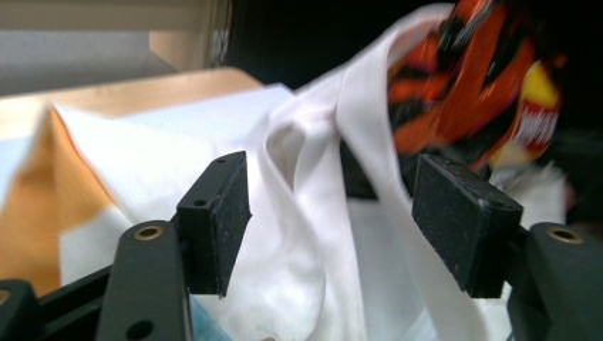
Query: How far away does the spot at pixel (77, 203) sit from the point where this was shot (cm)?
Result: 19.0 centimetres
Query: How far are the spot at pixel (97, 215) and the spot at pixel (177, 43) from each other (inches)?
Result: 75.3 inches
